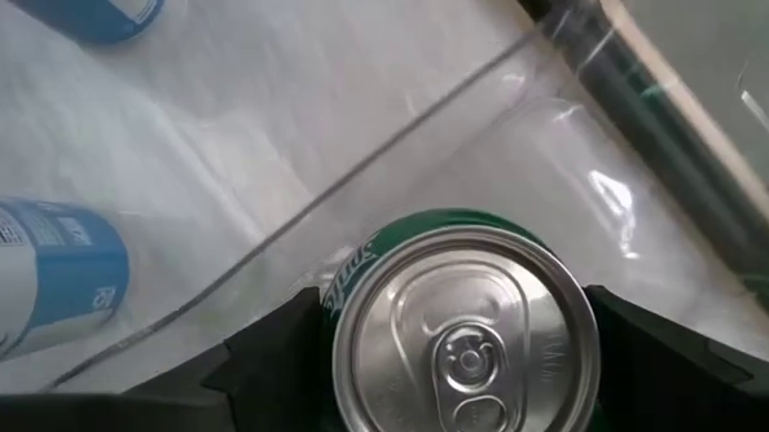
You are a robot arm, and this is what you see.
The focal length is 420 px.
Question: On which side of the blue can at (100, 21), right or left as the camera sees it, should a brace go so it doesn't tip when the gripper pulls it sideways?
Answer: Right

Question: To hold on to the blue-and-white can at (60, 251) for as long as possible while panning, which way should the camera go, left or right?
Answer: Left

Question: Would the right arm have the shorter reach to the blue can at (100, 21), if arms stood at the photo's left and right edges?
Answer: No

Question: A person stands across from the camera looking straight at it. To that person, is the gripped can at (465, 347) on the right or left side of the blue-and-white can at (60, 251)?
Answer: Left

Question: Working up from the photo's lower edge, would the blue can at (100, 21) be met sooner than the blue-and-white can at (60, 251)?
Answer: No

